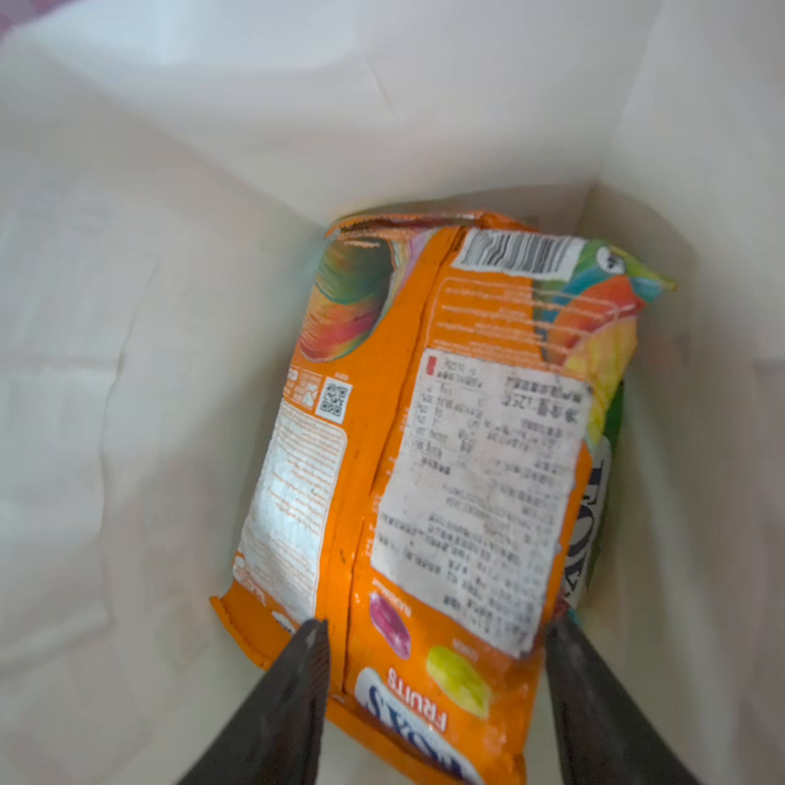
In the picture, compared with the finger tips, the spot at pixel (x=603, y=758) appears lower.
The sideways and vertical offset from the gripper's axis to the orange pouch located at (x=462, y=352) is 0.9 cm to the right and 4.2 cm up.
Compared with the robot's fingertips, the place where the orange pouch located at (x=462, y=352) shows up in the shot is higher.
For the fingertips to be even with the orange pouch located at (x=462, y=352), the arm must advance 5.2 cm.
